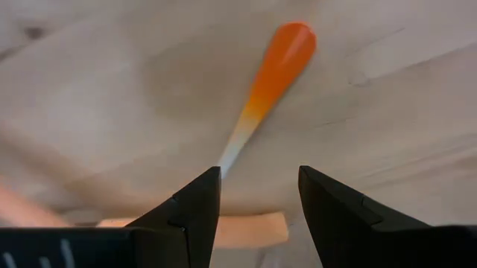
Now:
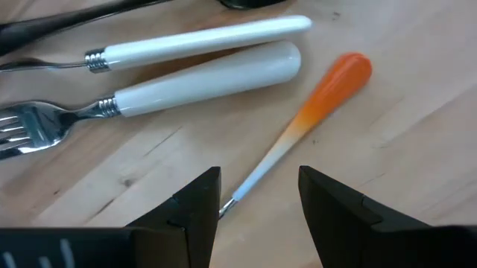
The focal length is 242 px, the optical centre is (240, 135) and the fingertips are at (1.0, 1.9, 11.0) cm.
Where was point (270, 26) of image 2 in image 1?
out of view
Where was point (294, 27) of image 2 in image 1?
out of view
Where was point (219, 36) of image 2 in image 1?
out of view
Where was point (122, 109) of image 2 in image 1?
out of view
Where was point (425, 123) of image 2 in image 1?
[416, 69]
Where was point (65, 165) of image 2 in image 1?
out of view
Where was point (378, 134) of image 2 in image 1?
[356, 69]
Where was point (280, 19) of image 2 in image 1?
out of view
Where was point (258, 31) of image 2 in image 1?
out of view
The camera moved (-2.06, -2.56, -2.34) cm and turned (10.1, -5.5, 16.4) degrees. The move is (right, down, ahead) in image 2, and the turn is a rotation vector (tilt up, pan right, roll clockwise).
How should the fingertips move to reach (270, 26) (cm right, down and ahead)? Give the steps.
Same point in image 1: out of view, so can't triangulate
Depth ≈ 9.8 cm
Right of the camera = (x - centre x) * depth / focal length = (270 - 240) * 9.8 / 242 = 1.2 cm
Down from the camera = (y - centre y) * depth / focal length = (26 - 135) * 9.8 / 242 = -4.4 cm
Offset = (right, down, depth) - fingertips = (1.2, -4.4, 9.8) - (1.0, 1.9, 11.0) = (0.2, -6.3, -1.2) cm
Would closing now pinch that exact spot? no
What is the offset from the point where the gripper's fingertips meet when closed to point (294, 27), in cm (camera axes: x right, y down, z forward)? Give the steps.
Same point in image 1: out of view, so can't triangulate
Depth ≈ 9.9 cm
Right of the camera = (x - centre x) * depth / focal length = (294 - 240) * 9.9 / 242 = 2.2 cm
Down from the camera = (y - centre y) * depth / focal length = (27 - 135) * 9.9 / 242 = -4.4 cm
Offset = (right, down, depth) - fingertips = (2.2, -4.4, 9.9) - (1.0, 1.9, 11.0) = (1.2, -6.3, -1.1) cm
Would closing now pinch that exact spot? no
